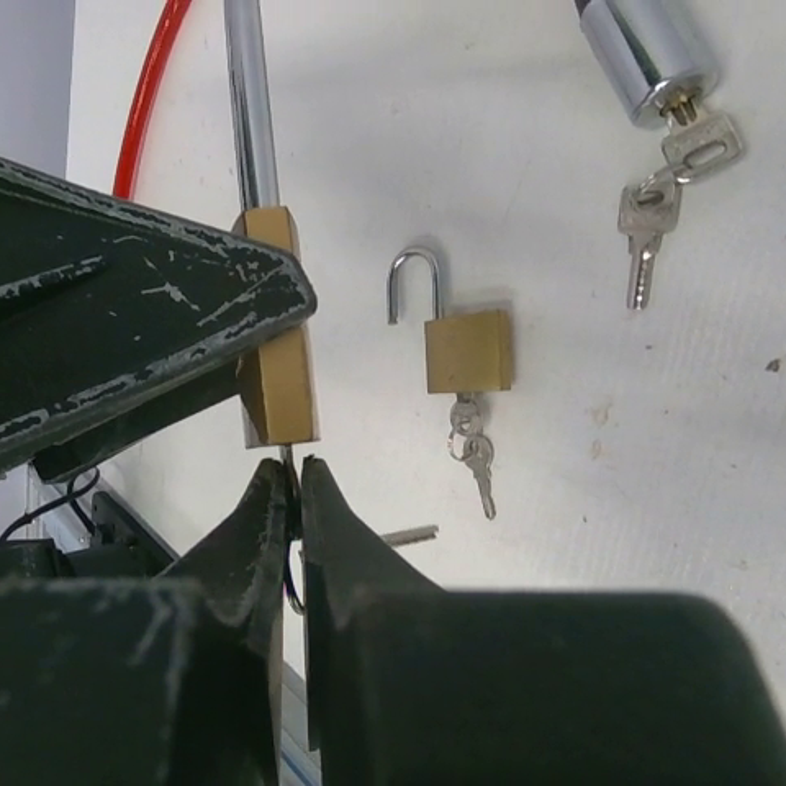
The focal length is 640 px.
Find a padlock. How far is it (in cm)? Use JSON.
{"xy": [275, 375], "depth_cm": 11.7}
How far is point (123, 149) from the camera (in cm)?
47.1
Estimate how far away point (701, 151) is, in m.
0.189
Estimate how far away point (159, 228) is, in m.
0.112
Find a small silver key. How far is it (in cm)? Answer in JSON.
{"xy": [701, 146], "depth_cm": 18.8}
